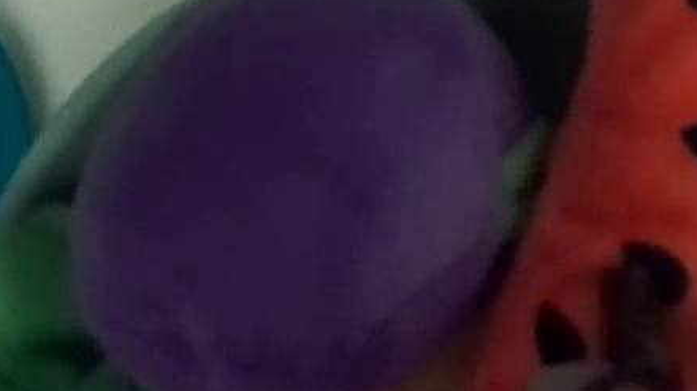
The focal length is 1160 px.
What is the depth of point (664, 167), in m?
0.152
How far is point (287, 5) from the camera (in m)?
0.160
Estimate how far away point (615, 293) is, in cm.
15.8
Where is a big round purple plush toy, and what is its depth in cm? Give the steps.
Pixel: (293, 200)
Opposite edges: (93, 151), (507, 229)
Apparent span = sqrt((507 - 93)^2 + (229 - 151)^2) = 421 px
Physical span ≈ 5.8 cm
Depth = focal length * physical span / apparent span = 1160 * 5.8 / 421 = 16.0 cm
